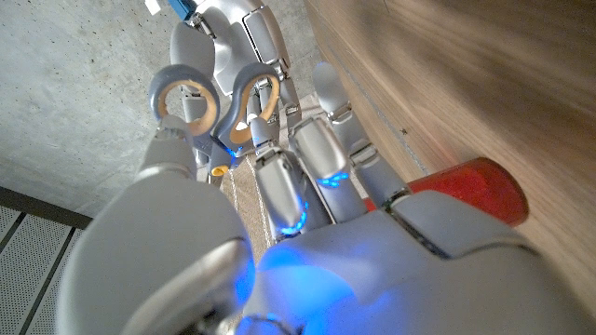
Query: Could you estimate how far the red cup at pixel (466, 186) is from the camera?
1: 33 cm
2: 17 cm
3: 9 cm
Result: 2
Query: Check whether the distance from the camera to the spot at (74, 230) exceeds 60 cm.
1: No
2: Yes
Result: 2
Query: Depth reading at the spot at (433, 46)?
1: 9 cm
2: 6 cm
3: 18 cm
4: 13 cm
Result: 3
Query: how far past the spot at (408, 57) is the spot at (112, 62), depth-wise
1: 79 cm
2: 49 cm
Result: 2
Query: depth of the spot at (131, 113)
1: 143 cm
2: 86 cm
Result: 2
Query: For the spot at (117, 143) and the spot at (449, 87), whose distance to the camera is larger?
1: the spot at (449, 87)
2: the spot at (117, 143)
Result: 2
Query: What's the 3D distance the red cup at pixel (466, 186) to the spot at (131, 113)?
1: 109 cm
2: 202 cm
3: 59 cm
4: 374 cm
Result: 1
